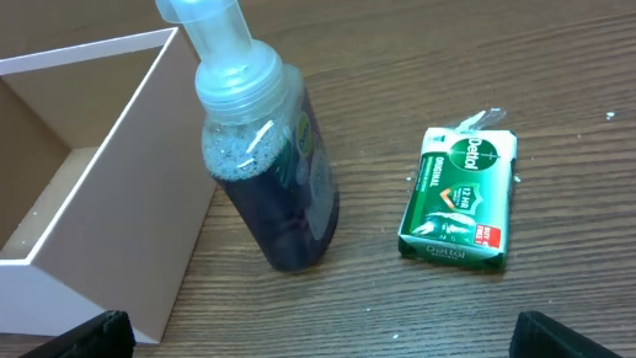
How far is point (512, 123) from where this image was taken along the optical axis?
0.940 ft

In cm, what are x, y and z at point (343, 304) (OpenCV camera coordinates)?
(1.5, 7.2, 22.8)

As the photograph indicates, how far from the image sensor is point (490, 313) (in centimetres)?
20.5

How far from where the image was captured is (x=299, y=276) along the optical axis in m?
0.247

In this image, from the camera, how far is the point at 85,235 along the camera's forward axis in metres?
0.192

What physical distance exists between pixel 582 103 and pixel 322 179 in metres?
0.199

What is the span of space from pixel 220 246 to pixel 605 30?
350 millimetres

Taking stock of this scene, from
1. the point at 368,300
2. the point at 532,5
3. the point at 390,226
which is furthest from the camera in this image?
the point at 532,5

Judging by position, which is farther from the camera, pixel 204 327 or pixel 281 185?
pixel 204 327

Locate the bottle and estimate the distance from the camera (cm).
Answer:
(265, 154), 18.3 cm

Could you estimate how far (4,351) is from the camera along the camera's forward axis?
0.263 metres

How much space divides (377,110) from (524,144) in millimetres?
115

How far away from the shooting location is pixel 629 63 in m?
0.297

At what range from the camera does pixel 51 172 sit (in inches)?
14.80

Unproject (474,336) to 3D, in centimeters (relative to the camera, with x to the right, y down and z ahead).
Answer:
(7.9, 8.0, 20.0)

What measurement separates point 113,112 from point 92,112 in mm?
20

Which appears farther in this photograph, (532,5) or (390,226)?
(532,5)

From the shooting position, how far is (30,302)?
204 mm
